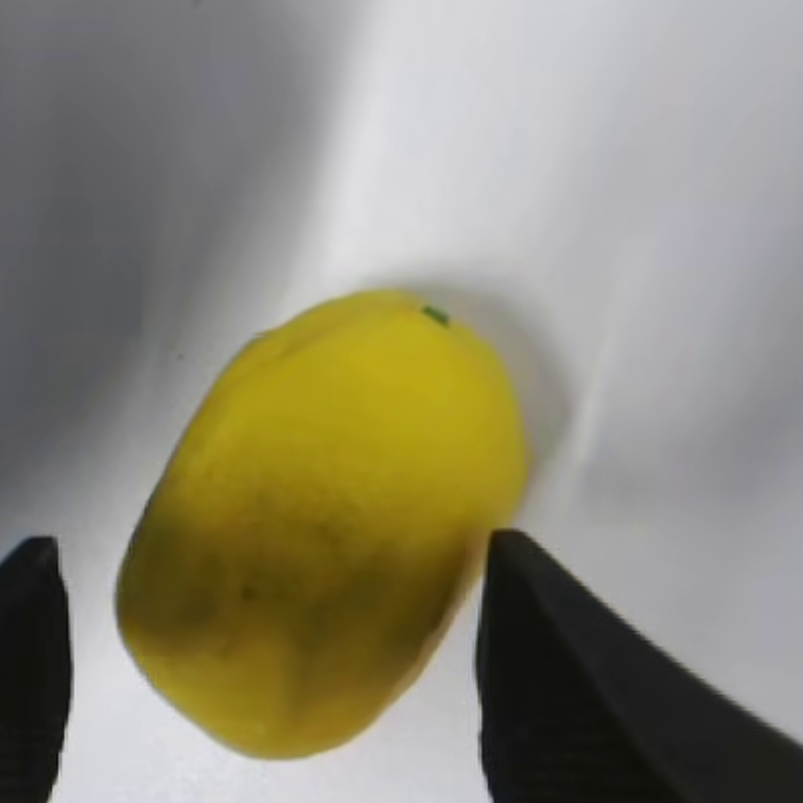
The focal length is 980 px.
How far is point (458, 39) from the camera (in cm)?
14.8
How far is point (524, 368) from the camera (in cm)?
15.3
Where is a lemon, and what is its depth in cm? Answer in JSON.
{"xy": [344, 472], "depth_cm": 12.1}
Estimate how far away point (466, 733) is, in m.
0.17
